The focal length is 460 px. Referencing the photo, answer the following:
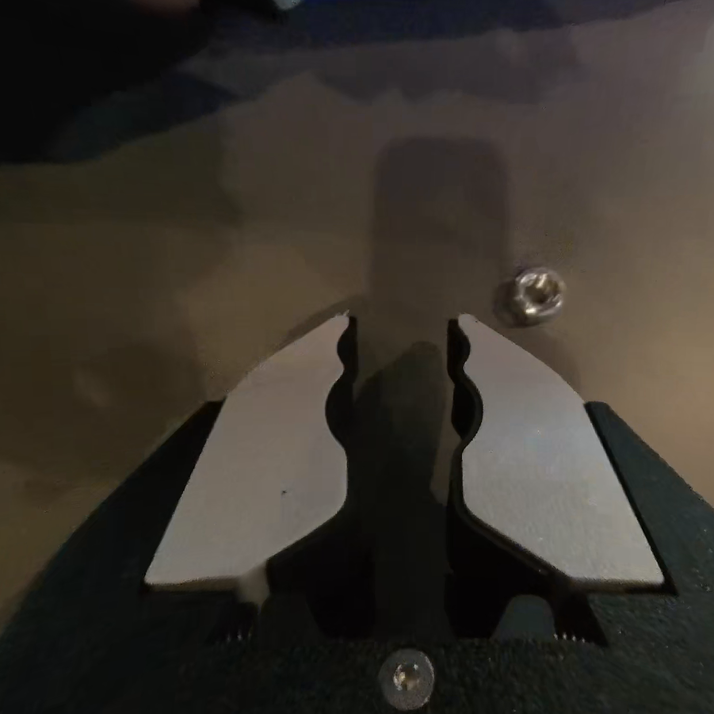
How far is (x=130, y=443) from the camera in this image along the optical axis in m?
0.147

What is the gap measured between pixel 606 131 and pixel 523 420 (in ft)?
0.499

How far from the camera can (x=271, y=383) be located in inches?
3.95

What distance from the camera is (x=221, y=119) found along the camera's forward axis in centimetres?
18.4

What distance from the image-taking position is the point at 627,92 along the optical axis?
0.592 feet

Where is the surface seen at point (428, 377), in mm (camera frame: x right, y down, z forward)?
(24, 7, 148)

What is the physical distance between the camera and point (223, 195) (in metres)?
0.174

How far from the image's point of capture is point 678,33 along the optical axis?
18.9cm

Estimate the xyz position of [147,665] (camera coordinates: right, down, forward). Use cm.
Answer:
(-2.3, 3.5, 5.5)

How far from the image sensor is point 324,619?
0.421ft

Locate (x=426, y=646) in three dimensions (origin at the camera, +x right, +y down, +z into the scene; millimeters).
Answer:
(8, 32, 50)

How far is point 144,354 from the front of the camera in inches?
6.13

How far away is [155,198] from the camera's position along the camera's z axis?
0.174 m
